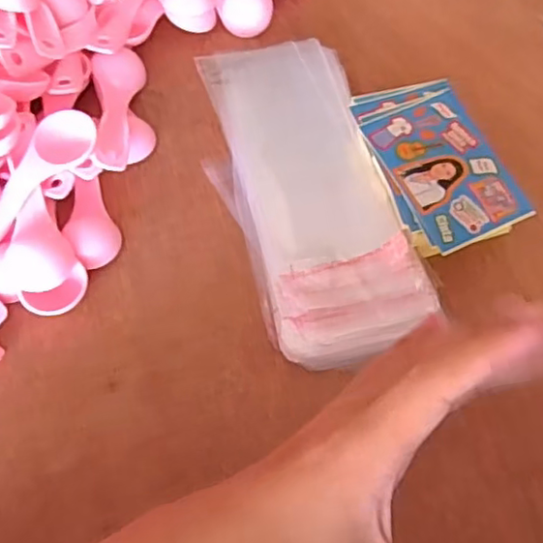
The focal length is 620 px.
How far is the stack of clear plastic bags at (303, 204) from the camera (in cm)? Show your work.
Edge pixels: (238, 51), (368, 358)
True size ≈ 20.7 cm
Size in the image = √((368 − 238)² + (358 − 51)²) = 333 px
Distance from the camera = focal length × true size ÷ size in the image = 620 × 20.7 ÷ 333 = 38.5 cm
